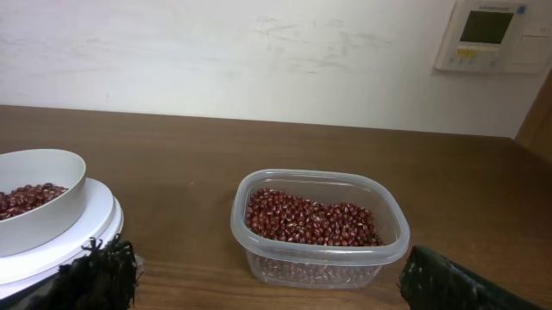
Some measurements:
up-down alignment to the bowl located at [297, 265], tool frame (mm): 118 down
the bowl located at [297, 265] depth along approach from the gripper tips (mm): 110
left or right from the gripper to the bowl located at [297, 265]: right
